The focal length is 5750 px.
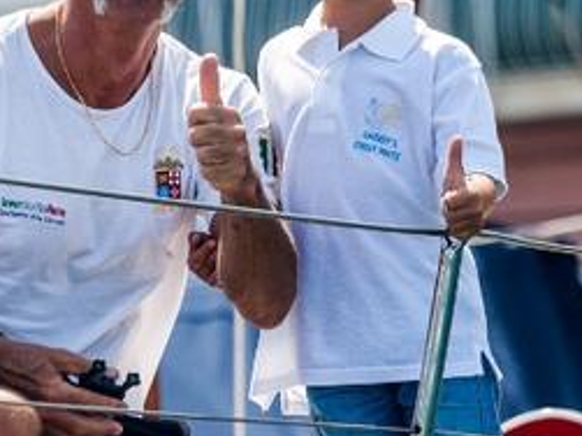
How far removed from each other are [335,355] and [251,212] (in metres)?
0.76

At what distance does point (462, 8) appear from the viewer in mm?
26716

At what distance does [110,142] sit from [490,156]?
0.55m

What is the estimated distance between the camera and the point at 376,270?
839cm

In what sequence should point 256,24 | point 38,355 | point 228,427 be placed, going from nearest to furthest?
point 38,355
point 228,427
point 256,24

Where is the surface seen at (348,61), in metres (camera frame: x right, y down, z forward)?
(0.09, -0.23, 8.50)

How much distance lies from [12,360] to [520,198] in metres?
18.4

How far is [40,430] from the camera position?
782 cm

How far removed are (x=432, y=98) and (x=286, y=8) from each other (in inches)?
697

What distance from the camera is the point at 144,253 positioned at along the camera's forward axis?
838cm

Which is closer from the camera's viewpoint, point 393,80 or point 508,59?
point 393,80

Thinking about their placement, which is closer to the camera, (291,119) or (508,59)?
(291,119)

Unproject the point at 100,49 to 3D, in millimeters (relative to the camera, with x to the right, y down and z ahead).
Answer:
(-273, -241, 8250)

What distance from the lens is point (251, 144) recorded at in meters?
8.38

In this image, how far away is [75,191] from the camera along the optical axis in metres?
7.61

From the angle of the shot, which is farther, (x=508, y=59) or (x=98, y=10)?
(x=508, y=59)

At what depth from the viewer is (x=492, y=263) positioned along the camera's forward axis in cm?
1563

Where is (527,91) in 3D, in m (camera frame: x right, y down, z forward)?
(1.08, -0.58, 26.37)

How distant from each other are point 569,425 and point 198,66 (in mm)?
1763

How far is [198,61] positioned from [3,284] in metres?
0.48

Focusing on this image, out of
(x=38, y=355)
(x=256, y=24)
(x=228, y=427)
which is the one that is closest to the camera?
(x=38, y=355)

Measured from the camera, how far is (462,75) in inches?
332

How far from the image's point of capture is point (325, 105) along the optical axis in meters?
8.44
